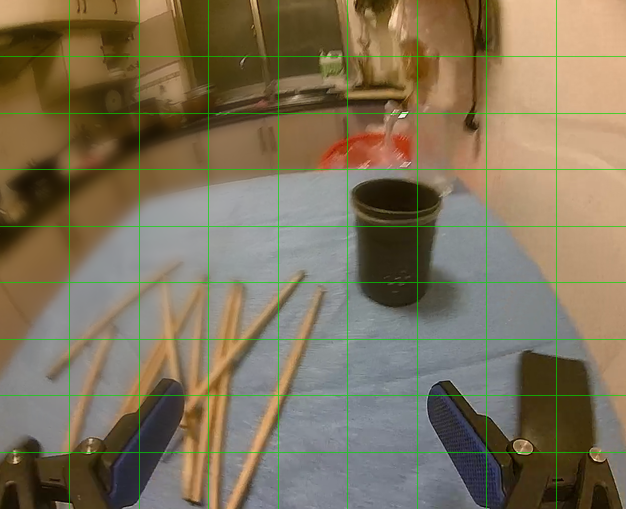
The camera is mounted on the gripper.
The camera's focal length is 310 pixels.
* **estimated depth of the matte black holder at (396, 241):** 0.244 m
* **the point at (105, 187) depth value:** 1.201 m
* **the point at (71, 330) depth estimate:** 0.298 m
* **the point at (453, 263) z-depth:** 0.330 m
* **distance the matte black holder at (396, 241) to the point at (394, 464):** 0.168 m
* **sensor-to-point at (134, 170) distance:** 1.423 m
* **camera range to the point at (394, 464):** 0.158 m
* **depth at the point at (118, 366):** 0.247 m
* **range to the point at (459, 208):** 0.444 m
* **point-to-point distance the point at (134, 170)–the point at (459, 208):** 1.597 m
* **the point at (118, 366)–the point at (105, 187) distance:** 1.319 m
